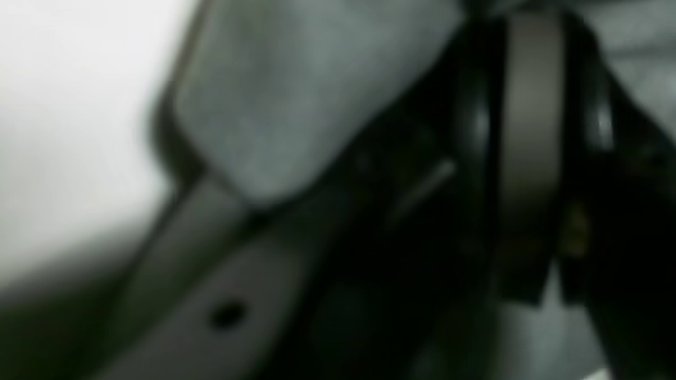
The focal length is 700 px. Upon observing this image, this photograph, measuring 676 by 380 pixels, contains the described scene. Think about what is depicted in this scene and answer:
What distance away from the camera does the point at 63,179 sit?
11.1 centimetres

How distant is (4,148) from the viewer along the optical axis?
105mm

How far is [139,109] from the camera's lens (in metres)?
0.108

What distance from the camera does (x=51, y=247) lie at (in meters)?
0.117

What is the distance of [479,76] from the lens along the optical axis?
0.302 feet

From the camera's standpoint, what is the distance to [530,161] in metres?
0.090

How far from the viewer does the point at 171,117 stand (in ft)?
0.364

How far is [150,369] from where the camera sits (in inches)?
2.64

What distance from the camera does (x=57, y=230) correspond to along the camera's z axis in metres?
0.116
